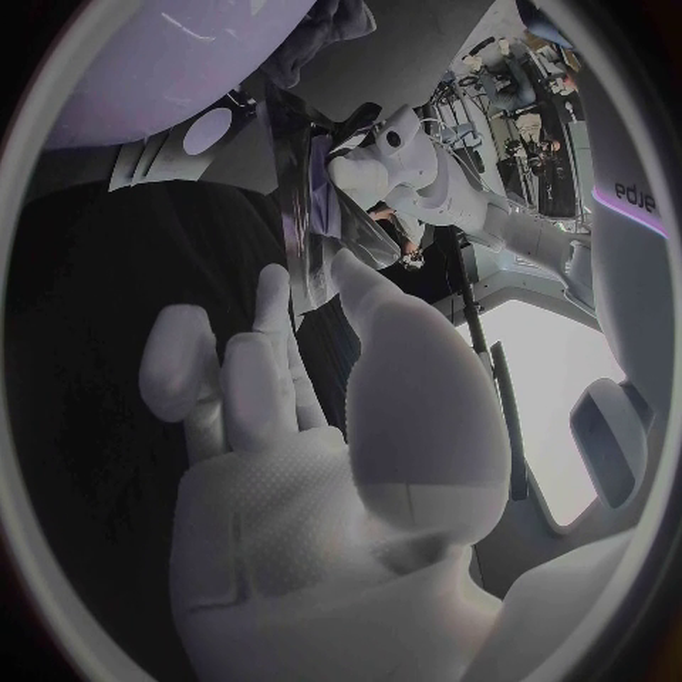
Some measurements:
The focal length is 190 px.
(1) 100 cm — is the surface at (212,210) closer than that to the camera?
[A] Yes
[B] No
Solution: A
